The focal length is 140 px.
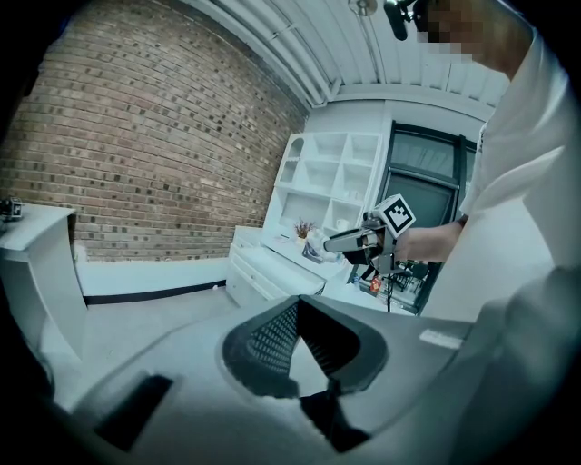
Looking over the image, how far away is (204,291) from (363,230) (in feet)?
5.28

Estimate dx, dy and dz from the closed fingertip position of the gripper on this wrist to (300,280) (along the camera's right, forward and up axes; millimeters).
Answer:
(32, 719, -263)

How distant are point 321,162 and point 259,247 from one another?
0.98 meters

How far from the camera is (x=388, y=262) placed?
25.3cm

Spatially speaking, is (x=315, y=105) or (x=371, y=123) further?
(x=315, y=105)

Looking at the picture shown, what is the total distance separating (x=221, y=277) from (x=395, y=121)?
9.676 feet

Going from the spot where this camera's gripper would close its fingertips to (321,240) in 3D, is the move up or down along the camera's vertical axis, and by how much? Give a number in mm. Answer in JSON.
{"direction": "up", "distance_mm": 31}

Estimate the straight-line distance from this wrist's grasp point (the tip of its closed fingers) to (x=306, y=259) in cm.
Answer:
89.1

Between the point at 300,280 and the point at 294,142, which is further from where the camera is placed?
the point at 294,142

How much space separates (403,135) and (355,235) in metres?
2.20

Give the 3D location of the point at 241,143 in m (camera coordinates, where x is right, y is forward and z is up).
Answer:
(-0.509, 1.147, 0.843)

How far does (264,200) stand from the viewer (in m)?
1.63

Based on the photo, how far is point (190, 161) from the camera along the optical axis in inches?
34.21

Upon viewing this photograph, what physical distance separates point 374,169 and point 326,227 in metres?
0.63

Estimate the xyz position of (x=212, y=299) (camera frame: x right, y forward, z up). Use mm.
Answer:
(-821, 1187, -706)

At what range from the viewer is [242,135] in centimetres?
113.0

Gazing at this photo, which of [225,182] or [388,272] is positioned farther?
[225,182]

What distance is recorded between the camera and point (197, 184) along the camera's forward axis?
983mm

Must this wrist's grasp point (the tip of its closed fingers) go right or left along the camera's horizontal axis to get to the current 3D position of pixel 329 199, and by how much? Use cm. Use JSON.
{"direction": "right", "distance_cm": 32.5}

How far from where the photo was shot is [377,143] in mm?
938

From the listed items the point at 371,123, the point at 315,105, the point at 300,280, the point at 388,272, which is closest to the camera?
the point at 388,272

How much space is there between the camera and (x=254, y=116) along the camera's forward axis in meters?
1.13

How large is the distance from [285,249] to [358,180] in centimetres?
93.5

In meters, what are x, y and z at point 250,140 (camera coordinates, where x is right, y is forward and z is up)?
(-0.441, 1.208, 0.910)

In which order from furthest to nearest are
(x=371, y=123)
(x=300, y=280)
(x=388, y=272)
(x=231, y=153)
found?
(x=371, y=123) > (x=231, y=153) > (x=300, y=280) > (x=388, y=272)

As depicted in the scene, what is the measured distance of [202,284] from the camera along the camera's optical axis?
1.22 meters

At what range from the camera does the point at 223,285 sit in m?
1.44
